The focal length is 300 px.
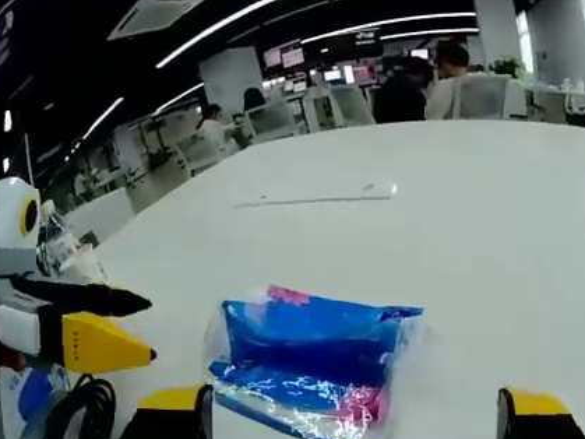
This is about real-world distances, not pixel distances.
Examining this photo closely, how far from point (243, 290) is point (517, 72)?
3.62m

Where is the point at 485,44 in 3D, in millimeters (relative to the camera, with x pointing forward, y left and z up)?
(3701, -3107, 3301)

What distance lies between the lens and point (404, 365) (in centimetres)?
15.6

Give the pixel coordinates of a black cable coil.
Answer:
(73, 417)

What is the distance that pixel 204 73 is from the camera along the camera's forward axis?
5.37 meters

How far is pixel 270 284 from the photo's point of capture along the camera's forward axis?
284mm

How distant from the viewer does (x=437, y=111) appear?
1.67 metres

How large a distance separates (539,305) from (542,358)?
0.05m

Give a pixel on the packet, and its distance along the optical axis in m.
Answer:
(312,368), 0.164 m

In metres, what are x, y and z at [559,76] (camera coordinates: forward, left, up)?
(2.840, -4.000, 2.595)

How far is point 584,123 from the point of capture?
124.5cm

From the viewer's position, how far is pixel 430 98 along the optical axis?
1.69m

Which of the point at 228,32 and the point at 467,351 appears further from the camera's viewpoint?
the point at 228,32

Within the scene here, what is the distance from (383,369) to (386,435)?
38mm

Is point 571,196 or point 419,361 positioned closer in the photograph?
point 419,361

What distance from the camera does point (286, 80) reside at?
11.610 ft

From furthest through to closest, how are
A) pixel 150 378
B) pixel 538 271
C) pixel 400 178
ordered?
pixel 400 178 > pixel 150 378 > pixel 538 271

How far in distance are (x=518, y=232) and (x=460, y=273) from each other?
0.304 feet

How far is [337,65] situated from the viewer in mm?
3100
